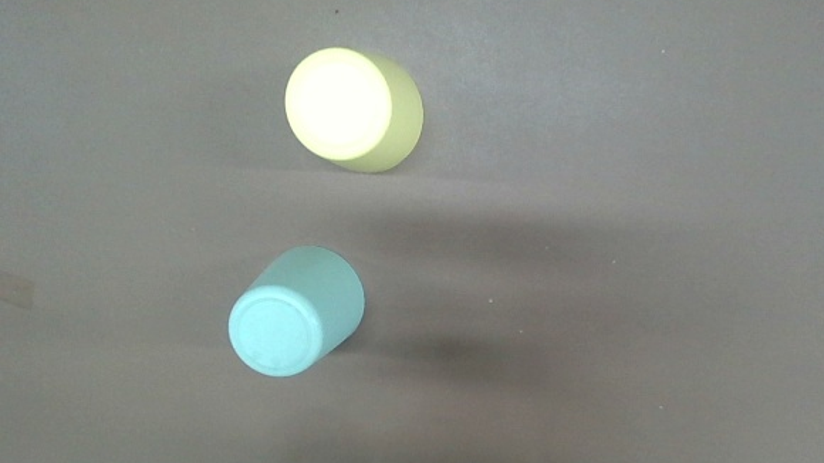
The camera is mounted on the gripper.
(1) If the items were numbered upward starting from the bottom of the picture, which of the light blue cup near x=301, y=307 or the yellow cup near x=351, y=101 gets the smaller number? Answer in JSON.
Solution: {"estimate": "the light blue cup"}
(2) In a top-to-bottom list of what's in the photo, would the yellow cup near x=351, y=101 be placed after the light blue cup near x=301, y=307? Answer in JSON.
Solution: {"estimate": "no"}
